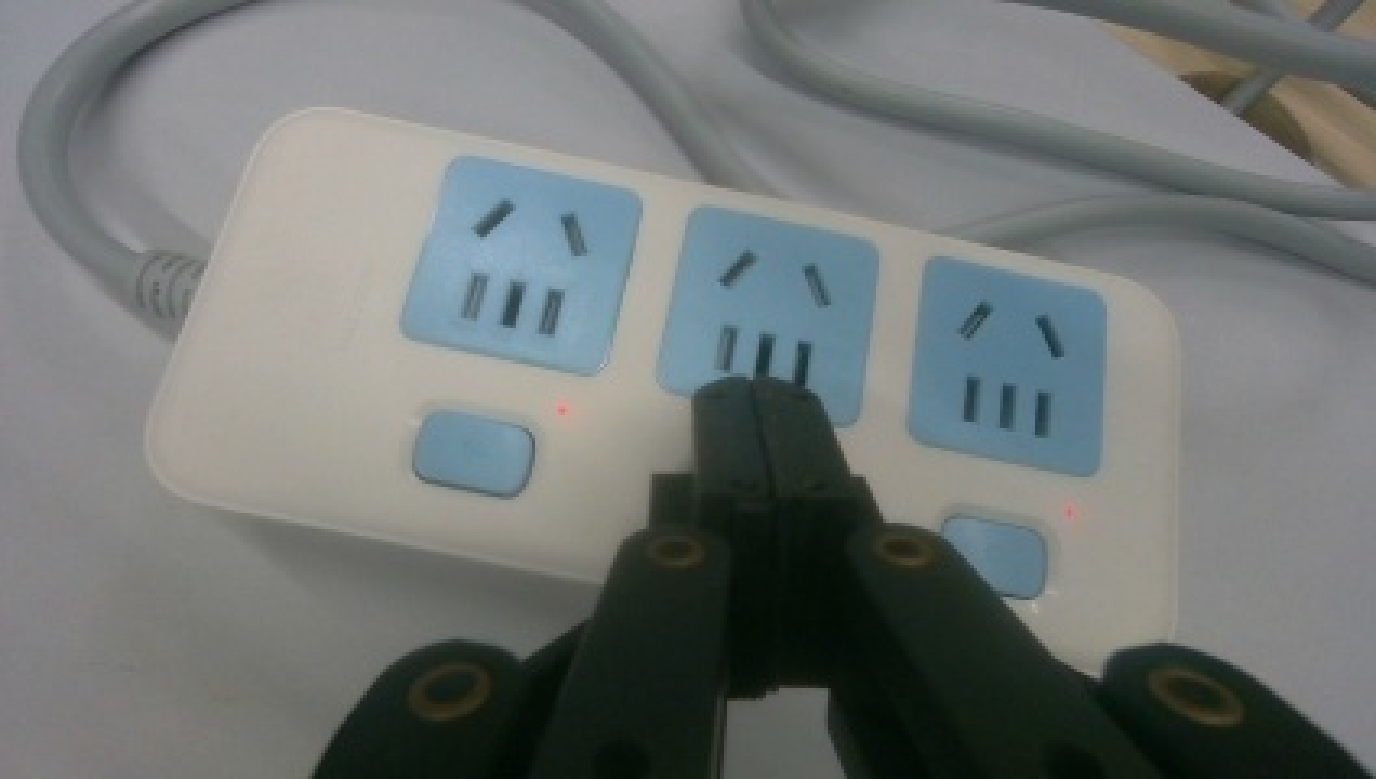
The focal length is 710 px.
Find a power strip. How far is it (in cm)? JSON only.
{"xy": [478, 300], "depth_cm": 11.5}
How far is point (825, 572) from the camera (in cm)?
7.7
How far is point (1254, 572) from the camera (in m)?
0.147
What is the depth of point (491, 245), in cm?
11.7
